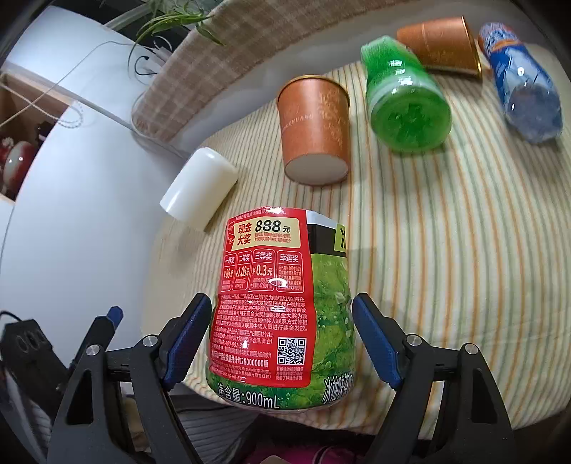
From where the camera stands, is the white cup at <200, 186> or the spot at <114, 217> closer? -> The white cup at <200, 186>
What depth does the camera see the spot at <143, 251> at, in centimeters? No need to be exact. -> 46 cm
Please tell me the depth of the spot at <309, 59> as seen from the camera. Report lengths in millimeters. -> 267 mm
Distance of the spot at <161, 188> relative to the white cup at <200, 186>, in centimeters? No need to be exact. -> 34 cm
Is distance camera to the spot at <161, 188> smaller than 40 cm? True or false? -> False
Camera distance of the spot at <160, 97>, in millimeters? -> 343 mm
